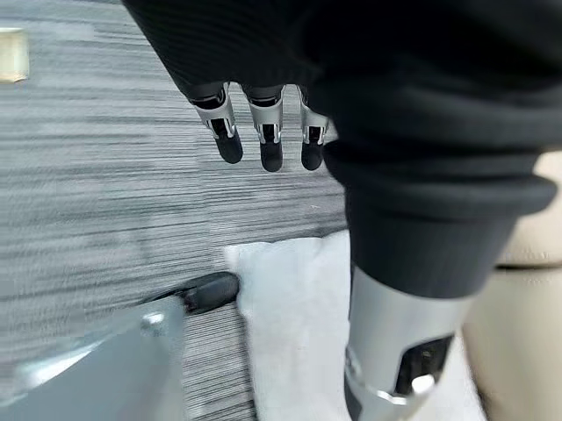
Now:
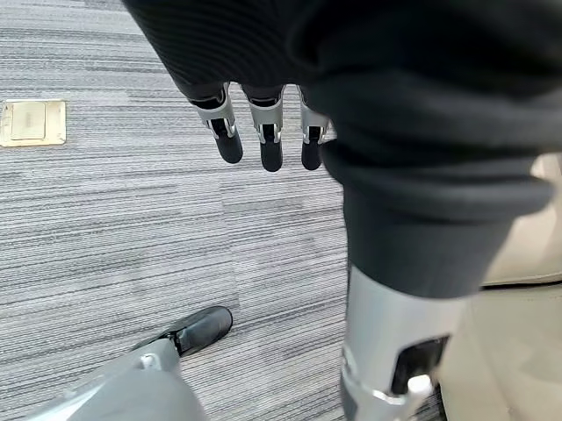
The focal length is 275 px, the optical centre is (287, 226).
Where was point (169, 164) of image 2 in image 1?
[138, 111]
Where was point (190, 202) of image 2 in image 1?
[161, 155]
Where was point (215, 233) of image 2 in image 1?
[189, 191]
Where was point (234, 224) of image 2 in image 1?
[211, 183]
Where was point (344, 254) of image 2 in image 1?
[327, 220]
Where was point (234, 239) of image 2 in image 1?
[210, 199]
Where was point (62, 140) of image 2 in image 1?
[19, 78]
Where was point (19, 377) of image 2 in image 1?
out of view
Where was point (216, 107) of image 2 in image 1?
on the gripper
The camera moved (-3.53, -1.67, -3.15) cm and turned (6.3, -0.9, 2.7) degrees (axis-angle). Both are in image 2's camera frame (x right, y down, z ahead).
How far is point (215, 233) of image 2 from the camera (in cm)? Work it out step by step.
In image 1: (189, 191)
Lens distortion: small
Without the rotation = (189, 191) rotated by (-6.3, 0.9, -2.7) degrees = (194, 226)
Shift in x = 194 - 215 = -21 px
Pixels from centre = 194 - 287 = -93 px
Depth = (focal length * move right - pixels from centre * move ahead) / shift = (275 * (-3.53) - (-93) * (-3.15)) / (-21) = (-970.75 - 292.95) / (-21) = -1263.7 / (-21) = 60.2 cm
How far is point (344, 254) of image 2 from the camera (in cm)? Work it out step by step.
In image 1: (327, 220)
Lens distortion: small
Without the rotation = (327, 220) rotated by (-6.3, 0.9, -2.7) degrees = (332, 248)
Shift in x = 332 - 344 = -12 px
Pixels from centre = 332 - 287 = 45 px
Depth = (focal length * move right - pixels from centre * move ahead) / shift = (275 * (-3.53) - 45 * (-3.15)) / (-12) = (-970.75 - (-141.75)) / (-12) = -829 / (-12) = 69.1 cm
